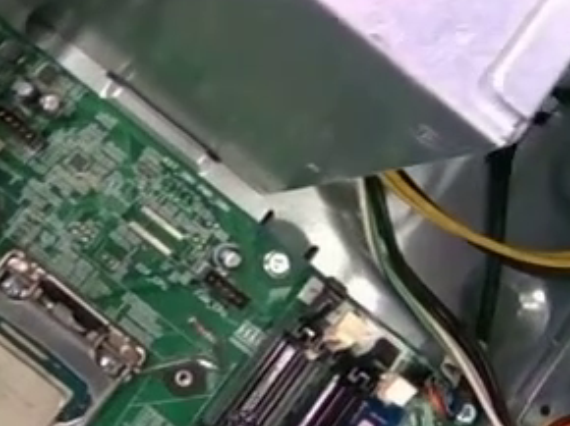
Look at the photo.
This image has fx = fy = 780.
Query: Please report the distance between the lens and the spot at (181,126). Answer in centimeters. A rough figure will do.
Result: 23 cm
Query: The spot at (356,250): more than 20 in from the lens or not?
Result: no
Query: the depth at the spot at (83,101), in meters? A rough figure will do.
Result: 0.23 m
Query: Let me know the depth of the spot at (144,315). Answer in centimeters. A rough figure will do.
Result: 23 cm
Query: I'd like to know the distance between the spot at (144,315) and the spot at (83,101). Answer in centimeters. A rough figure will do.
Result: 7 cm
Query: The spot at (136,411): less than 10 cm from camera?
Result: no
